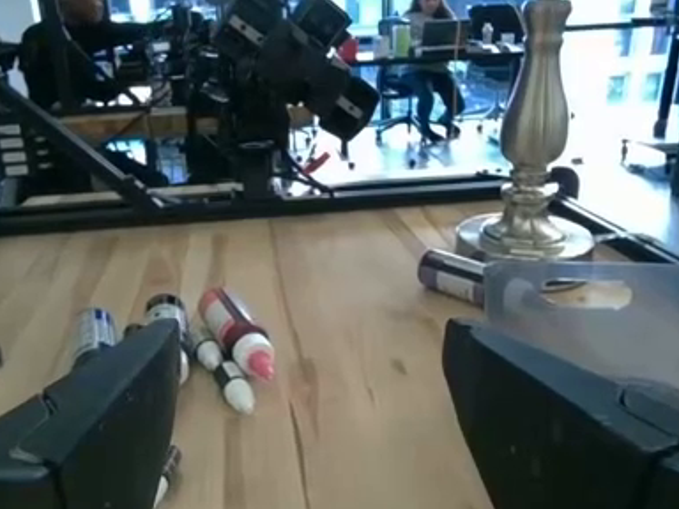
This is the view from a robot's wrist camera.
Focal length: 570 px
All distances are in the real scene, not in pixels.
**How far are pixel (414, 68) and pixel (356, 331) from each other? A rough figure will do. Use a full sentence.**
The distance from pixel (414, 68) to pixel (356, 331) is 3925 mm.

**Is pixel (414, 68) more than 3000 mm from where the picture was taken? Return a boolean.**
True

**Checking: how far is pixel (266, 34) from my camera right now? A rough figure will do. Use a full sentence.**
In this image, the depth of pixel (266, 34) is roughly 535 mm.

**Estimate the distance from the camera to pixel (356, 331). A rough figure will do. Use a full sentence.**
Seen from the camera, pixel (356, 331) lies at a depth of 476 mm.

